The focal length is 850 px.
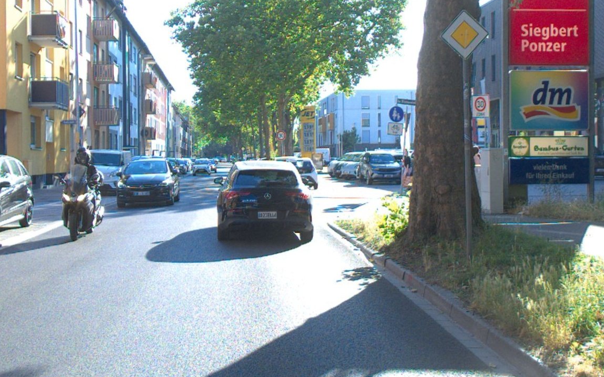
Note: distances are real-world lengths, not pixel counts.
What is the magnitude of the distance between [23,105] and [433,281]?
29.6m

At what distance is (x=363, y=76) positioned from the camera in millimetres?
50445

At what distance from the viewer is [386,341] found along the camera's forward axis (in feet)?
23.9

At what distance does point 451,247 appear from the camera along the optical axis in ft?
37.0

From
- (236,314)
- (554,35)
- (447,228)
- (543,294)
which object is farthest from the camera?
(554,35)

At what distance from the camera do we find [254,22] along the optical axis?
50.5 metres

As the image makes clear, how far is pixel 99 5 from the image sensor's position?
5824 centimetres

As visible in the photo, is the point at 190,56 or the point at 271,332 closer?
the point at 271,332

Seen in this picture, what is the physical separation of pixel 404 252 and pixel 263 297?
11.2 feet

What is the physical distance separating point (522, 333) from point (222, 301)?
330cm

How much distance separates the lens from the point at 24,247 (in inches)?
596

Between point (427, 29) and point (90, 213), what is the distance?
8.08 m

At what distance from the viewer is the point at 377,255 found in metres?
13.1

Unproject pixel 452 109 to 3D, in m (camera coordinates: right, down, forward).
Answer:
(2.13, -1.08, 12.10)

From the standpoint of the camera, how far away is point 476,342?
7453 mm

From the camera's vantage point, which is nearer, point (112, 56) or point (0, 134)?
point (0, 134)

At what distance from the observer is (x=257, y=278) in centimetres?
1084

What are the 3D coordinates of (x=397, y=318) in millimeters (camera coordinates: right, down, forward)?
(918, 1197, 8328)

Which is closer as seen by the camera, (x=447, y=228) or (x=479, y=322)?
(x=479, y=322)

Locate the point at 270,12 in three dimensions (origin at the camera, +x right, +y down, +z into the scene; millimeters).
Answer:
(-2043, -10906, 54846)

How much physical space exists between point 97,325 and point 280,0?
43.3 metres

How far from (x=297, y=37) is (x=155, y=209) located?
1097 inches

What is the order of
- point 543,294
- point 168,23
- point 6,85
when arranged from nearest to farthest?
point 543,294 < point 6,85 < point 168,23
